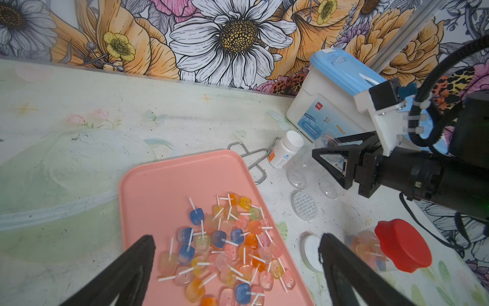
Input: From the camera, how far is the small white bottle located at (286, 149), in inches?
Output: 14.2 inches
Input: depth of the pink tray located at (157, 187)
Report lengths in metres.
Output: 0.282 metres
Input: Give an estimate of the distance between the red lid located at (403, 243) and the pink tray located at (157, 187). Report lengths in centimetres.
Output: 39.0 centimetres
